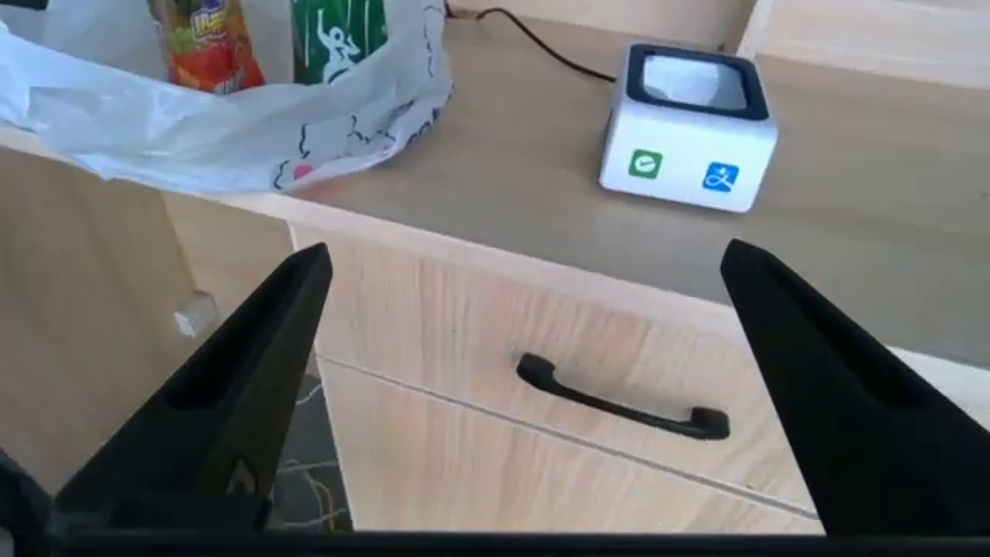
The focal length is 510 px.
Q1. Test: the scanner width greater than 3 inches?
A1. yes

Q2. Which one is less deep in the scene, the drawer handle or the bag? Reply in plain English.
A2. The bag, by the look of it.

Q3. How far is it from the drawer handle over to the bag in inches? Reply in plain English.
A3. Estimated: 10.2 inches.

